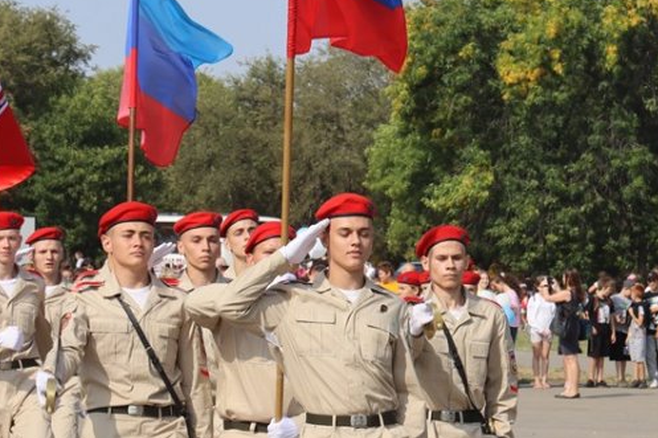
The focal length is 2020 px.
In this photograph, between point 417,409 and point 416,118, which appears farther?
point 416,118

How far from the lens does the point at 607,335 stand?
31.7m

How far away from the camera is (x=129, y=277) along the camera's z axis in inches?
345

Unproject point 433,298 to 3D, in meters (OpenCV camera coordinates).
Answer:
(0.51, 0.39, 9.88)

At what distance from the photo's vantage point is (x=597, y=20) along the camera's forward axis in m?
51.2

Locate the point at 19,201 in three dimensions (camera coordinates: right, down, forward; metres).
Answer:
(-10.83, -0.60, 71.75)

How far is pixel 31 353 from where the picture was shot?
11846mm

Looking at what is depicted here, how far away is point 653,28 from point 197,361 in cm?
4295

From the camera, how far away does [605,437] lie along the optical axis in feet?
74.1

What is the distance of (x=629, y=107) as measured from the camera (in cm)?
5177

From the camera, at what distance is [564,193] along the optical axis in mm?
51849

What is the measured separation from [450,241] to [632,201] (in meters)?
42.5

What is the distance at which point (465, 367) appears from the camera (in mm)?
9569

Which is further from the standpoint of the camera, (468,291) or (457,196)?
(457,196)

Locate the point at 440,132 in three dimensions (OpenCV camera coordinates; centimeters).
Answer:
(309, -239, 5604)

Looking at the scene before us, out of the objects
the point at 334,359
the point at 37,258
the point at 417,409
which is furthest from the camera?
the point at 37,258

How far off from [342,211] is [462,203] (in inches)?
1839

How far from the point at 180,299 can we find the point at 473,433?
5.32 feet

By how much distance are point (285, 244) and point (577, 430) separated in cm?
1563

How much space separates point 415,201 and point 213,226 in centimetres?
5153

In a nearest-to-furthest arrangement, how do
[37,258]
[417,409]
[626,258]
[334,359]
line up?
[334,359]
[417,409]
[37,258]
[626,258]

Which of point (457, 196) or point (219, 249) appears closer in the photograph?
point (219, 249)

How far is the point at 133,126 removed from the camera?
1244cm
